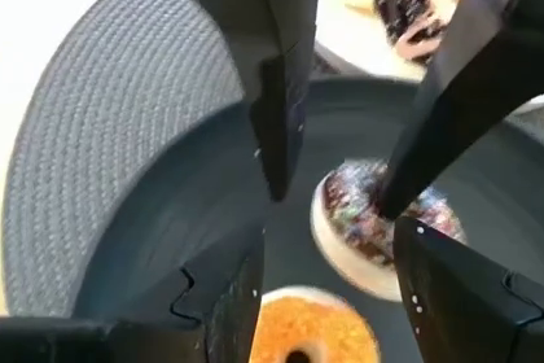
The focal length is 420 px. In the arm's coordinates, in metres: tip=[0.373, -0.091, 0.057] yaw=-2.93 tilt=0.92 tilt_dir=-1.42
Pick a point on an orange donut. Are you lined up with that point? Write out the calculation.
Orange donut: pixel (302, 335)
Where the gripper would land if lowered straight down: (319, 241)
Error right in the picture ≈ -0.002 m
Error up in the picture ≈ -0.021 m
Picture right, in the arm's axes = (cos(yaw), sin(yaw)) = (cos(-2.93), sin(-2.93)) = (-0.978, -0.210)
Picture up, in the arm's axes = (-sin(yaw), cos(yaw)) = (0.210, -0.978)
Move = error right * picture right + error up * picture up = -0.002 * (-0.978, -0.210) + (-0.021) * (0.210, -0.978) = (-0.002, 0.021) m
New position = tip + move = (0.373, -0.091) + (-0.002, 0.021) = (0.371, -0.070) m
Distance to move = sqrt((-0.002)^2 + 0.021^2) = 0.021 m
Lined up (within 0.02 m)? 0.021 >= 0.02, so no
